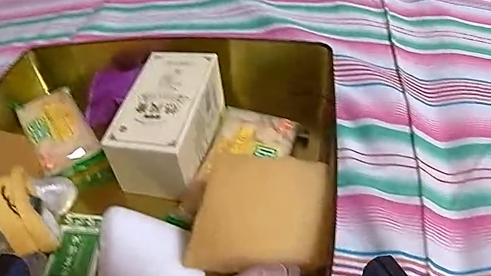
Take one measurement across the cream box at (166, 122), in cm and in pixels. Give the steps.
Real size ~ 10.8 cm
Endpoints: (131, 191), (203, 53)
Size in the image = sqrt((203 - 131)**2 + (191 - 53)**2) = 156 px
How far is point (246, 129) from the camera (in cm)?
26.3
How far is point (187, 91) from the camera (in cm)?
25.6
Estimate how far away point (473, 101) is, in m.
0.273
